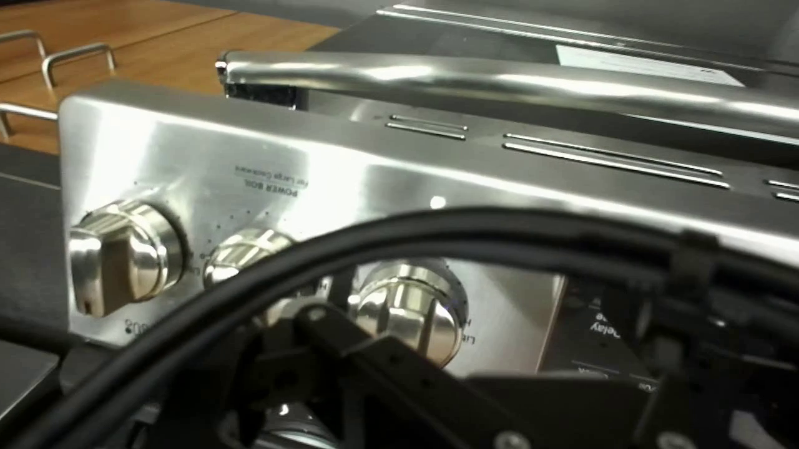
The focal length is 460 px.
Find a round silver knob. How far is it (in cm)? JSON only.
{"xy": [256, 242], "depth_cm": 20.3}
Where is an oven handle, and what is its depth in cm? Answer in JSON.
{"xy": [658, 97], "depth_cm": 25.7}
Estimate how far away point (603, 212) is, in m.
0.18
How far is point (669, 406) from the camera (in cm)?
7.9
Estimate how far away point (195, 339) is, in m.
0.10
